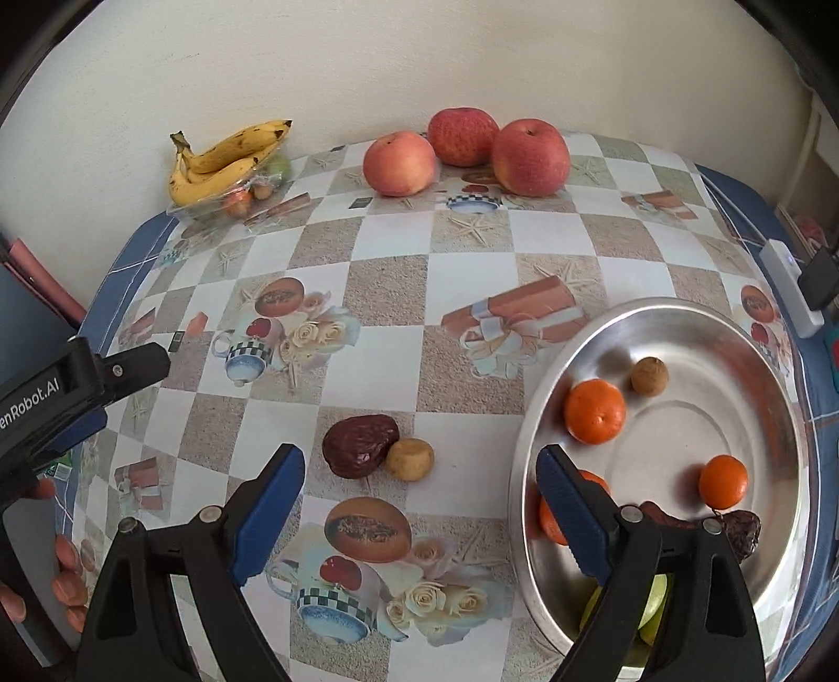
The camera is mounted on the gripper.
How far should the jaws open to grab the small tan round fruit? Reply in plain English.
The breadth of the small tan round fruit is about 2.4 centimetres.

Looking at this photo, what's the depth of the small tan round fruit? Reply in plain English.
Looking through the camera, the small tan round fruit is about 16.1 centimetres away.

